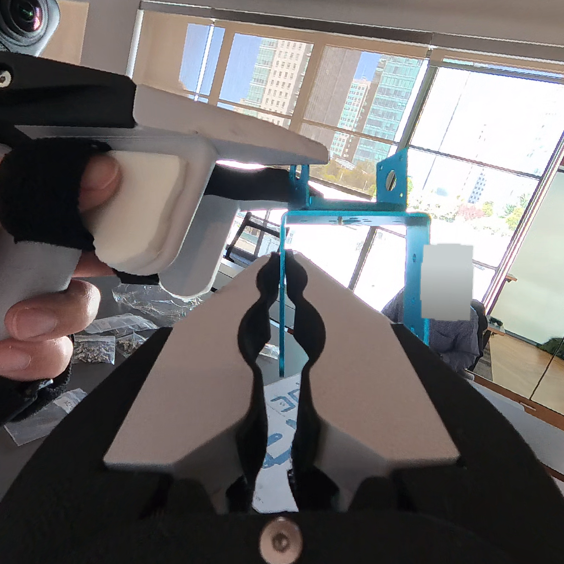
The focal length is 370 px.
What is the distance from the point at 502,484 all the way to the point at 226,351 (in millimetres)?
59

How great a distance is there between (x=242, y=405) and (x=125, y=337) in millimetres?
390

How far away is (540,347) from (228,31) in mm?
4370

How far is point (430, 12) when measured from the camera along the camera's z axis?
3.016 meters

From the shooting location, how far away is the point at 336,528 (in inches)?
2.01

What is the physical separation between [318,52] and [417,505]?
4400 mm

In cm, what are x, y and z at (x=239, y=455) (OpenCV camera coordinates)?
(-0.8, 3.4, 7.1)

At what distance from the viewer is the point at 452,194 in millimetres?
3335

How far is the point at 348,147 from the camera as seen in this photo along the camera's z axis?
3.739m

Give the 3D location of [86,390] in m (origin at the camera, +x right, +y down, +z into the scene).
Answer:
(-0.172, 0.096, 0.327)

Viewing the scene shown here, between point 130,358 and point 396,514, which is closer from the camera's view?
point 396,514

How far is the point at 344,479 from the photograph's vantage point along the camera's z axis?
0.071 metres

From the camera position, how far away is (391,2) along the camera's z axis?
3154 millimetres

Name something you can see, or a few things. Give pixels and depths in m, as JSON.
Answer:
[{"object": "U-bracket", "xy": [357, 221], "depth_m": 0.151}]

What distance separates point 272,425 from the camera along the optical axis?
1.170ft

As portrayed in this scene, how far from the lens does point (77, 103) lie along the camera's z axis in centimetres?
11.4

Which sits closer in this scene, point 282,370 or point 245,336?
point 245,336
